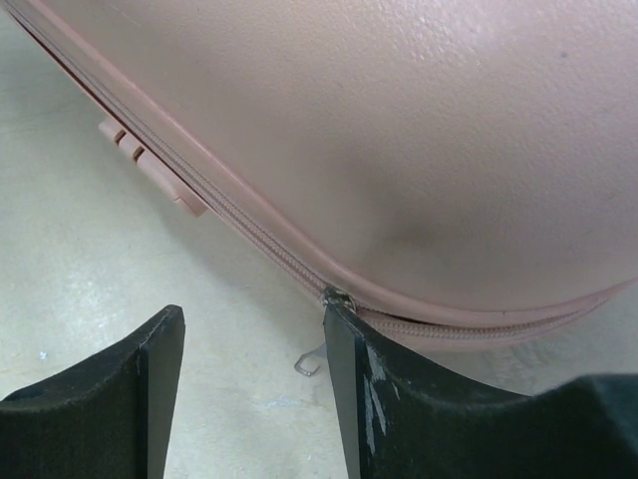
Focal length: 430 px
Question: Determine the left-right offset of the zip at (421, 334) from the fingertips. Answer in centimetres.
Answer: right: 5.9

